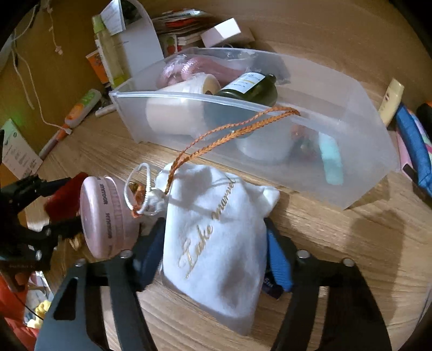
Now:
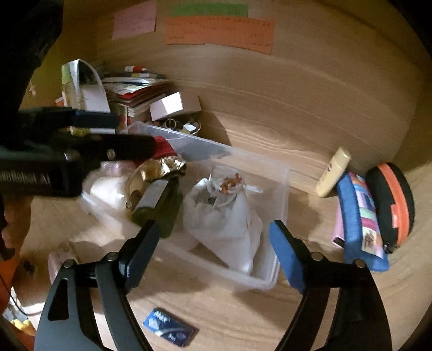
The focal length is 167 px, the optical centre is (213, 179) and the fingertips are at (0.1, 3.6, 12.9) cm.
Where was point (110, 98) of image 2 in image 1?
[158, 30]
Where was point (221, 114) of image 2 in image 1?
[275, 43]
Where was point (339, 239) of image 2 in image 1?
[408, 166]
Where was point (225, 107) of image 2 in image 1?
[278, 37]
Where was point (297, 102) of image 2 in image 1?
[346, 33]
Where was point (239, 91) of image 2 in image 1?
[290, 20]
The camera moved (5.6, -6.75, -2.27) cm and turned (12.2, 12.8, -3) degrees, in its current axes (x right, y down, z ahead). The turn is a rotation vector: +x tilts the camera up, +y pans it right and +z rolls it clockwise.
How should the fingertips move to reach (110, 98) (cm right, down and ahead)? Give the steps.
Match in image 1: (158, 30)
Lens distortion: too large to triangulate
Estimated depth ≈ 22.3 cm
Right of the camera ≈ -17.8 cm
Down from the camera ≈ -13.9 cm
Offset = (right, down, depth) - fingertips = (-17.8, -13.9, 22.3) - (0.1, 3.6, 12.9) = (-17.9, -17.5, 9.4) cm
Between the fingers? no
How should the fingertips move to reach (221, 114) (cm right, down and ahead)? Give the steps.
Match in image 1: (275, 43)
Lens distortion: too large to triangulate
Estimated depth ≈ 30.8 cm
Right of the camera ≈ 1.6 cm
Down from the camera ≈ -12.6 cm
Offset = (right, down, depth) - fingertips = (1.6, -12.6, 30.8) - (0.1, 3.6, 12.9) = (1.5, -16.2, 17.9) cm
Between the fingers? no
